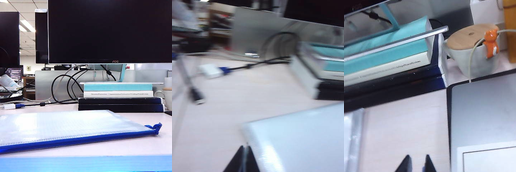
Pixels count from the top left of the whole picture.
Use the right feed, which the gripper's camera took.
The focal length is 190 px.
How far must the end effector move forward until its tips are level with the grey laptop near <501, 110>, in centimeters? 15.0cm.
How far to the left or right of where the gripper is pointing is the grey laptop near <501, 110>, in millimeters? 97mm right.
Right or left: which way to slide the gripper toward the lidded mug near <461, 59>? Right.
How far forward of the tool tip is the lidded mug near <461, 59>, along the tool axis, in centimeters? 27.1cm.
